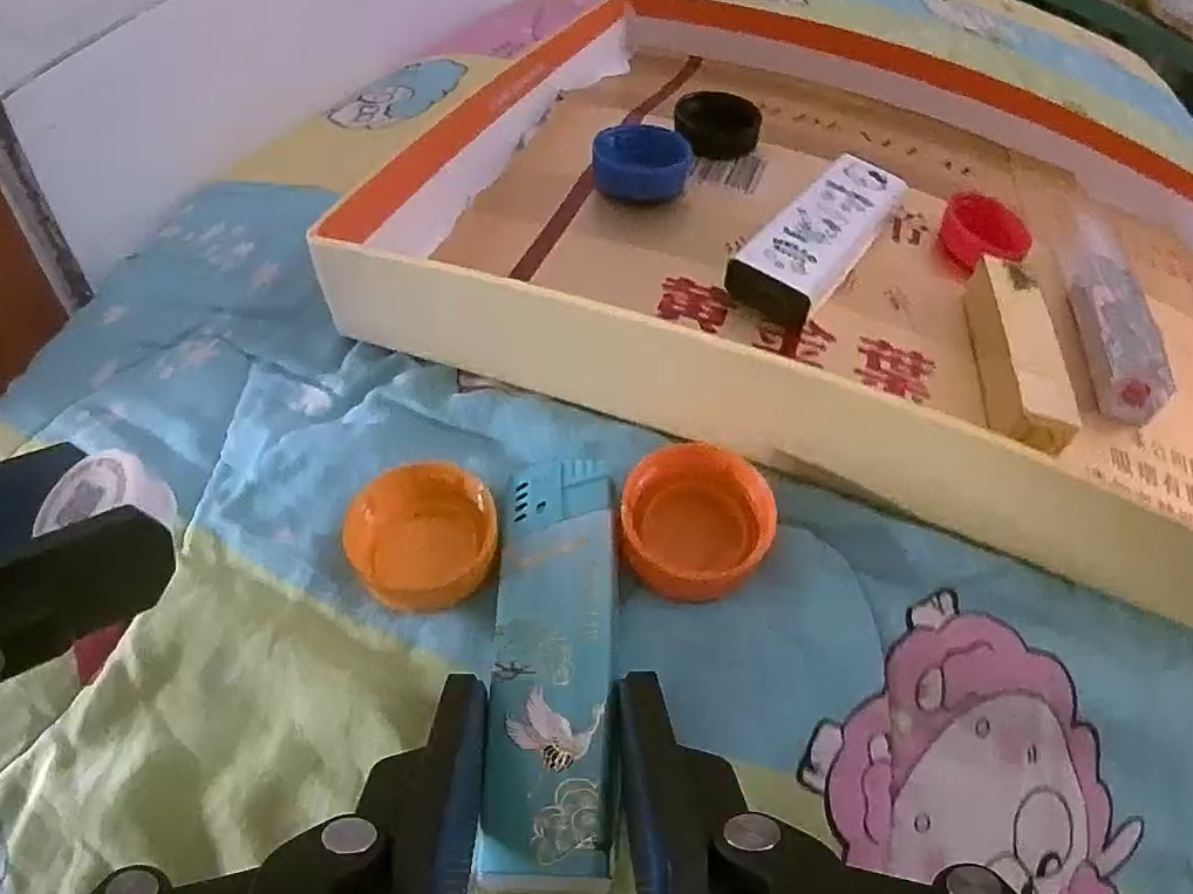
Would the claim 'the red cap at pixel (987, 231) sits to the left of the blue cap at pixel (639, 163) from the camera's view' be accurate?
no
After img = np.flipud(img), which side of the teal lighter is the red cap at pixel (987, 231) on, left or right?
right
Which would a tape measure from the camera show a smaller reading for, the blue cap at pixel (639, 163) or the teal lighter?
the teal lighter
